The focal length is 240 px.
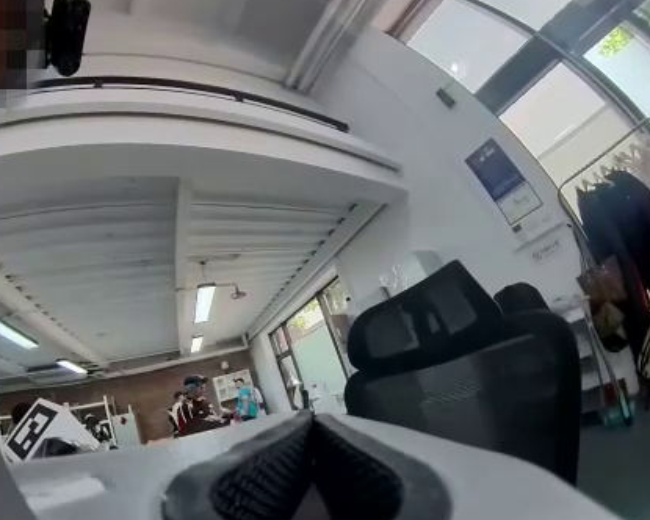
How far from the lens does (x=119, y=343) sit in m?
3.563

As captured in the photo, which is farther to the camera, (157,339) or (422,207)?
(157,339)

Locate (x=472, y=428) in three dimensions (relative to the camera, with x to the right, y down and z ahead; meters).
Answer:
(0.284, 0.303, 0.342)

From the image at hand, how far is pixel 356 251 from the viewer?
118.68 inches

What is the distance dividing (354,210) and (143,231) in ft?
7.542

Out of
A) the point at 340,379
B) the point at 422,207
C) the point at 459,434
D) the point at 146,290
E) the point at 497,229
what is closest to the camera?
the point at 459,434

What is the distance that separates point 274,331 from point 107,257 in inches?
139.30

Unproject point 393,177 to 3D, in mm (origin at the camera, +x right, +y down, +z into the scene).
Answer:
(710, -855, 2413)

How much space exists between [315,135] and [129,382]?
18.621ft

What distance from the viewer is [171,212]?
1.835 meters

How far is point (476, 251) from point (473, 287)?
178.6 centimetres

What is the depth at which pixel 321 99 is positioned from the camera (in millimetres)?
3463

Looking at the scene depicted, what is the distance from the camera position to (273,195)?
2.229m

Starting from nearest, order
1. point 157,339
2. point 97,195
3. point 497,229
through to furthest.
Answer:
point 97,195, point 497,229, point 157,339

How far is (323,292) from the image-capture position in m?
4.025

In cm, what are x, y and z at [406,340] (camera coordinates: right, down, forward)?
(19.0, 18.1, 51.4)

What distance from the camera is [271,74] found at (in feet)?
10.121

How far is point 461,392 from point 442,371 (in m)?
0.056

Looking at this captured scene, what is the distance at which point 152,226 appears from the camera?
1863 millimetres

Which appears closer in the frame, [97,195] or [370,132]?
[97,195]

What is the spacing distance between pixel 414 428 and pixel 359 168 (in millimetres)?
2050

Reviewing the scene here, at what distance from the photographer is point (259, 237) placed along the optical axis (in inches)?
106.95

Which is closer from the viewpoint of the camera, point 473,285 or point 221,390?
point 473,285
